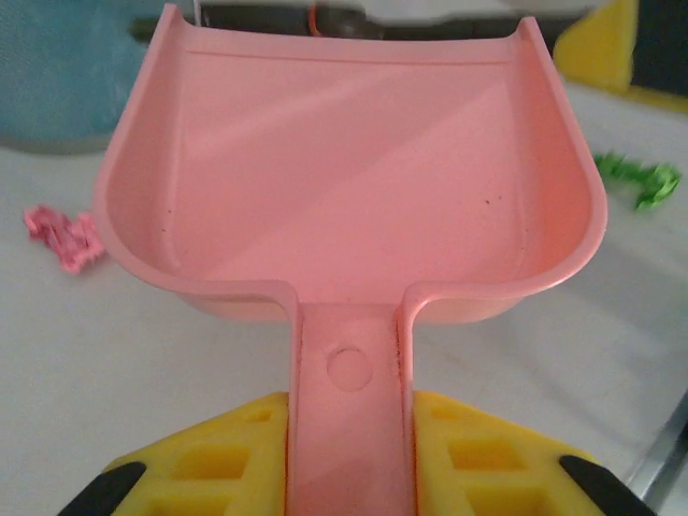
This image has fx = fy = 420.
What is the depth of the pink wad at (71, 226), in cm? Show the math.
True span ≈ 3.4 cm
Endpoints: (50, 248), (86, 212)
Span in the image = √((86 − 50)² + (248 − 212)²) = 51 px
Distance from the camera = focal length × true span / span in the image = 420 × 3.4 / 51 = 28.0 cm
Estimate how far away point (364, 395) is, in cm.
8.7
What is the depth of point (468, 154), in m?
0.149
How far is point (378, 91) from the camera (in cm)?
15.8
